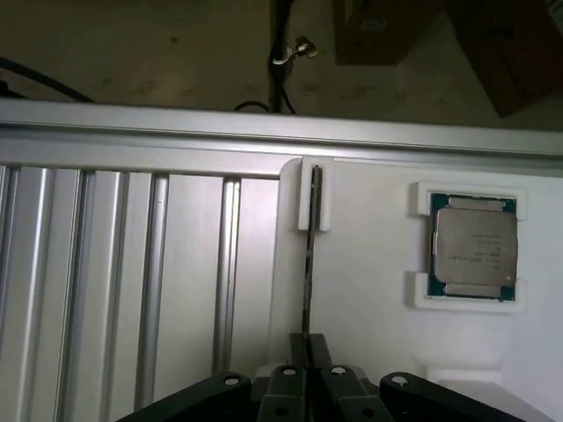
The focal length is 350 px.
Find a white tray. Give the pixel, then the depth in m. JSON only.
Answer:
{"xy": [369, 282], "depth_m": 0.181}

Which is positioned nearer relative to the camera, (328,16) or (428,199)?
(428,199)

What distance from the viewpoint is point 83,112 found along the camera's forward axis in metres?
0.191

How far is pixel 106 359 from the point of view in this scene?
180 millimetres

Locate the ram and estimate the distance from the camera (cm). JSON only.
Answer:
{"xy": [308, 264], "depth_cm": 17.6}

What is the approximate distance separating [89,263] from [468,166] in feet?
0.719

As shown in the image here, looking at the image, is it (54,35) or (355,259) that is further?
(54,35)

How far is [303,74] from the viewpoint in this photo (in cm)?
108.1

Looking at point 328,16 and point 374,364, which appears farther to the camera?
point 328,16

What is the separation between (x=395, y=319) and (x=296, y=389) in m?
0.099

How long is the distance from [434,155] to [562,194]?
2.81 inches

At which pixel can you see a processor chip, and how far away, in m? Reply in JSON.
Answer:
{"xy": [472, 254], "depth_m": 0.172}

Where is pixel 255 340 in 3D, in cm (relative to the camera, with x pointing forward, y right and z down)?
(18.4, -1.3, 6.7)

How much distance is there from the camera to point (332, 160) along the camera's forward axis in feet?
0.557

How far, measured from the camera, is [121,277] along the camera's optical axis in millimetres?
185

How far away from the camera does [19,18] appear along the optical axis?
105.7cm

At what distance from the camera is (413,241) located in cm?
18.3

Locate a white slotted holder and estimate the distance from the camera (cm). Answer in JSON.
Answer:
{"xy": [328, 199], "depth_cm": 16.9}

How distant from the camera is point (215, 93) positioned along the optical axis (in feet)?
3.453

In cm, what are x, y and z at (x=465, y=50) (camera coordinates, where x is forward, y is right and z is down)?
(111.5, 60.2, -53.6)

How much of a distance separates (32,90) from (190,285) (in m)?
1.176
